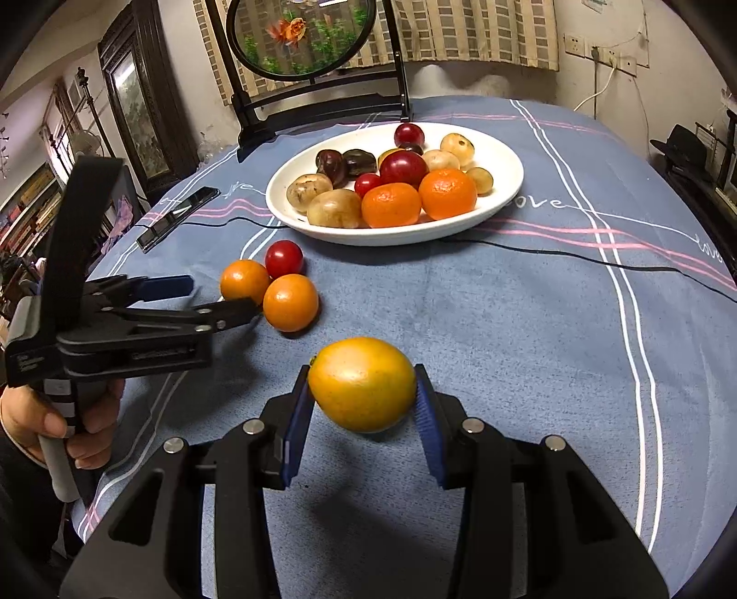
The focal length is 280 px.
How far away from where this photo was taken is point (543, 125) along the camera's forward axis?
0.33m

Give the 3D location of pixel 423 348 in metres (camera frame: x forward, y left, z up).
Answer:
(0.151, -0.032, -0.026)

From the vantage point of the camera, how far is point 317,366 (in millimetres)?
101

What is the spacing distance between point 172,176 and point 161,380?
1.66 m

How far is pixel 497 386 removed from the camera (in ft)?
0.42

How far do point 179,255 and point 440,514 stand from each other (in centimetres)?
35.0

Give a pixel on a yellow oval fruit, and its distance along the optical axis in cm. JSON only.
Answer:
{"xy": [362, 385], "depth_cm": 9.4}

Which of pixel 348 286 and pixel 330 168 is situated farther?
pixel 330 168

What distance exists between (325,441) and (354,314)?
8.0 cm

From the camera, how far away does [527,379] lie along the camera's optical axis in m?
0.13

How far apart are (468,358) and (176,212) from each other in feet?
1.52

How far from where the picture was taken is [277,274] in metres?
0.20

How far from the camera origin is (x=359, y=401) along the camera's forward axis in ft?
0.31

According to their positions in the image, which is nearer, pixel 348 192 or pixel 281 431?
pixel 281 431

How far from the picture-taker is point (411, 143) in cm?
28.1

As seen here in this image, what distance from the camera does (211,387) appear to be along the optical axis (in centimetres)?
16.1

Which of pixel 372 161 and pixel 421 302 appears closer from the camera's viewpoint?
pixel 421 302

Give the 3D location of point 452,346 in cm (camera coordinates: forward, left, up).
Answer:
(14.8, -4.8, -2.5)
